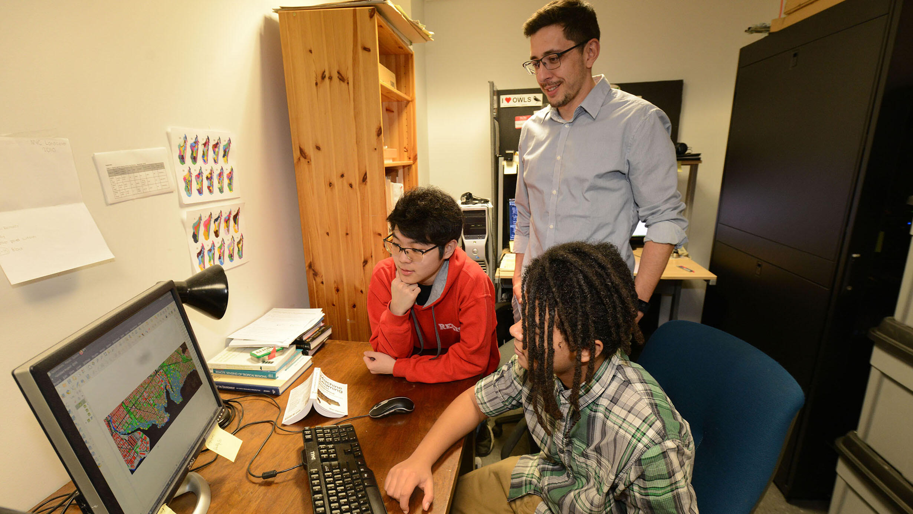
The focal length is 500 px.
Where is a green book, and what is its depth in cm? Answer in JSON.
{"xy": [257, 371], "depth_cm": 117.6}
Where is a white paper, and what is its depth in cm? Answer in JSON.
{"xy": [279, 325], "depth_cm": 135.2}
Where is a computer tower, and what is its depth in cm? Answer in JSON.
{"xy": [479, 236], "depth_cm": 227.5}
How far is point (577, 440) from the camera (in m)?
0.916
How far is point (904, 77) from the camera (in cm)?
127.9
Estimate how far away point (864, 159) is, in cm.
133.3
